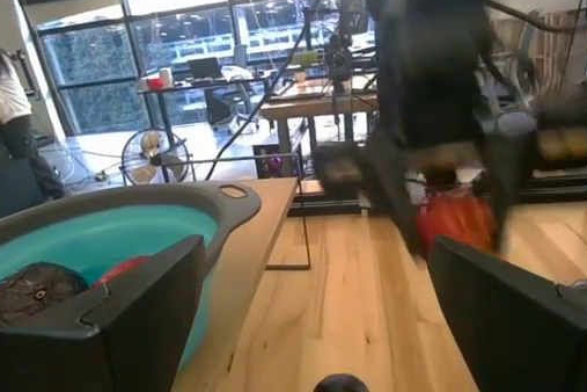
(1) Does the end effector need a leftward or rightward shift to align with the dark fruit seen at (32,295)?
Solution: The dark fruit seen at (32,295)? left.
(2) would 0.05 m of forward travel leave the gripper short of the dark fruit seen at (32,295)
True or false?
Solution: True.
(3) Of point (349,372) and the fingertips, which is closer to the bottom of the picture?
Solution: Point (349,372) is nearer the bottom of the picture than the fingertips.
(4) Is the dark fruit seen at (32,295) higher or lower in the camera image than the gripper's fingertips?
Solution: The dark fruit seen at (32,295) is lower in the camera image.
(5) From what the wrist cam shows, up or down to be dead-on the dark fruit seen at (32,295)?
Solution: Shift down, then it points at the dark fruit seen at (32,295).
